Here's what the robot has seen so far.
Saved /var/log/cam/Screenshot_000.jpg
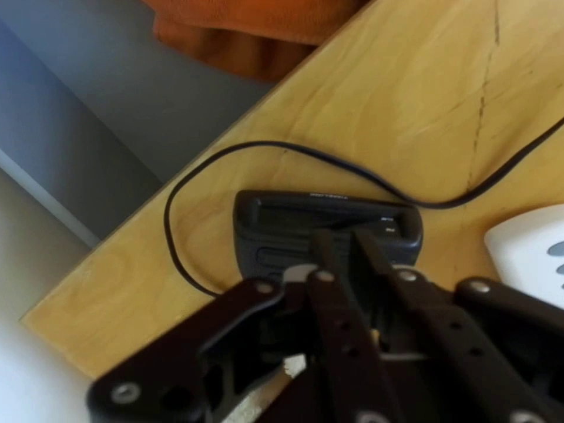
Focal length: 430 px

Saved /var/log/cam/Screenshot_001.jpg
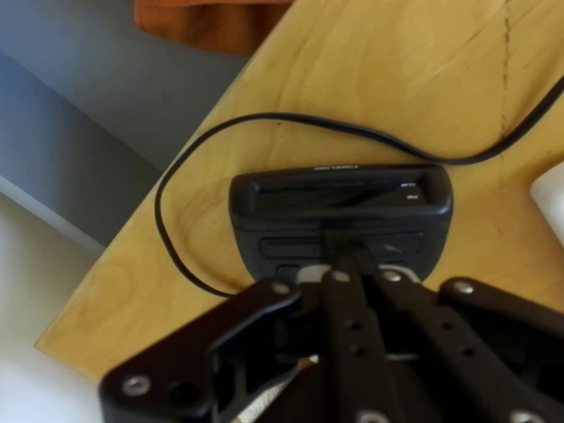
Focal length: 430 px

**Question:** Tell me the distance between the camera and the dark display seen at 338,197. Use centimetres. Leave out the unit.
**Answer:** 19.9

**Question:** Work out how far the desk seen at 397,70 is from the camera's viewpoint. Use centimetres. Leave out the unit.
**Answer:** 19.3

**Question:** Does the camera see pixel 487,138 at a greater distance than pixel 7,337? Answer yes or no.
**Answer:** No.

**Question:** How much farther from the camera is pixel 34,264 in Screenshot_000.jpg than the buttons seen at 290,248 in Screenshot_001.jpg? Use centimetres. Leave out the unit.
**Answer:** 19.5

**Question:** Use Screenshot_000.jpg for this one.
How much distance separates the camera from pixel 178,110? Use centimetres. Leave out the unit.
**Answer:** 46.0

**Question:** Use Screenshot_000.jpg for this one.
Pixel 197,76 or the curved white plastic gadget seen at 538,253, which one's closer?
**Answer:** curved white plastic gadget seen at 538,253

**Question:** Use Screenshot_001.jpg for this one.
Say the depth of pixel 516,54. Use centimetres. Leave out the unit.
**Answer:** 18.9

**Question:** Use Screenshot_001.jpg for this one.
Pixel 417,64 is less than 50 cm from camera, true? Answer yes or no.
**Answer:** Yes.

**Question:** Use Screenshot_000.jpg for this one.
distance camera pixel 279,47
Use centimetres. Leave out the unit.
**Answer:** 39.5

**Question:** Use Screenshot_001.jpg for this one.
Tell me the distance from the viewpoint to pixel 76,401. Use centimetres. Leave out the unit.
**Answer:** 32.6

